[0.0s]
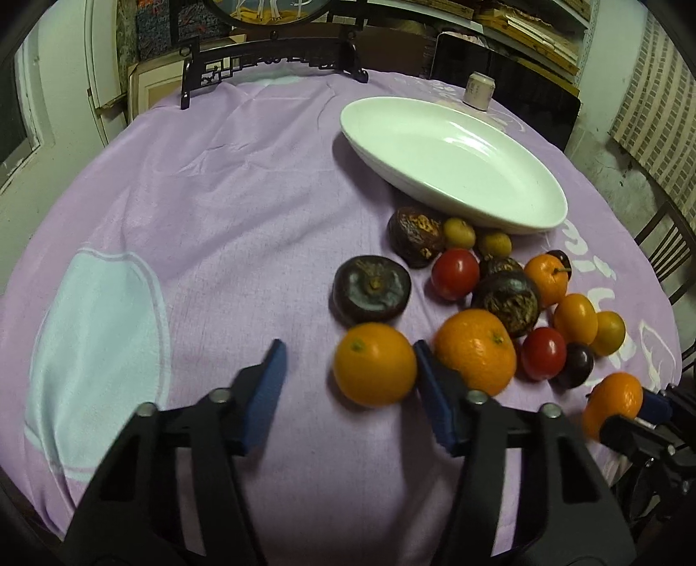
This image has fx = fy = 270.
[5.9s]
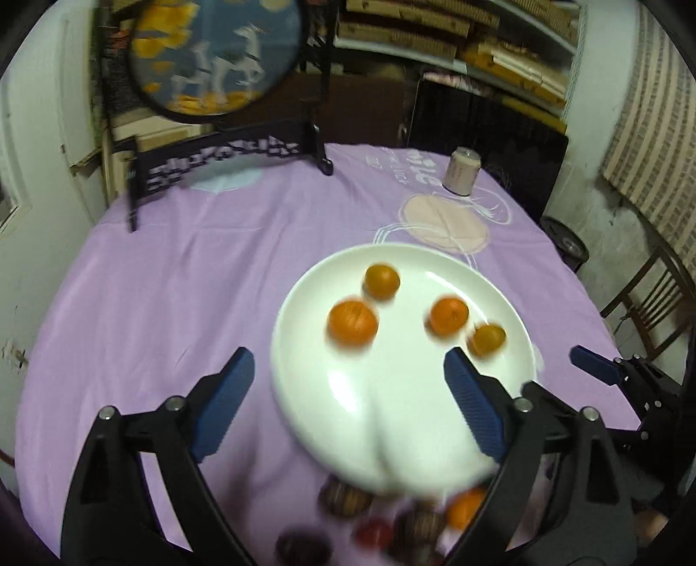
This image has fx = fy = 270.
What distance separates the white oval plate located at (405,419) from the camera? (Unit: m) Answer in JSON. {"answer_m": 0.201}
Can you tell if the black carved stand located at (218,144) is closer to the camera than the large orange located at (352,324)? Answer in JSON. {"answer": false}
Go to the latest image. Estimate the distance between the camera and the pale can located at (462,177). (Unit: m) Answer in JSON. {"answer_m": 0.475}
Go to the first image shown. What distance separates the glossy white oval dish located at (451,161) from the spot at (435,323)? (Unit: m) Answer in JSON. {"answer_m": 0.200}
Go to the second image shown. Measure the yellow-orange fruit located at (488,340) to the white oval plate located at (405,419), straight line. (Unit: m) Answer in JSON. {"answer_m": 0.110}
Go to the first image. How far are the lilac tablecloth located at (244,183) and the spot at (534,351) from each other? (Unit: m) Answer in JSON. {"answer_m": 0.233}
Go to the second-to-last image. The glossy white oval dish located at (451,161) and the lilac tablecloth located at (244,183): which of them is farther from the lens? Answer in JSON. {"answer": "glossy white oval dish"}
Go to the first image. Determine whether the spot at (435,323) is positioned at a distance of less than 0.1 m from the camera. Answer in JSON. {"answer": false}
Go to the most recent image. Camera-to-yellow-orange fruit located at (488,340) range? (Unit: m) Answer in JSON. {"answer_m": 0.230}
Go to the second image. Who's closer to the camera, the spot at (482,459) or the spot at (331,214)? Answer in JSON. {"answer": "spot at (482,459)"}
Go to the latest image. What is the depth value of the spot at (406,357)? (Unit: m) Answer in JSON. {"answer_m": 0.242}
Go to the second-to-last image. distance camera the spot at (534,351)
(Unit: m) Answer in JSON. {"answer_m": 0.117}
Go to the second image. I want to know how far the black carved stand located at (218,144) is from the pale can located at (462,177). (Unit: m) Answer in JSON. {"answer_m": 0.469}
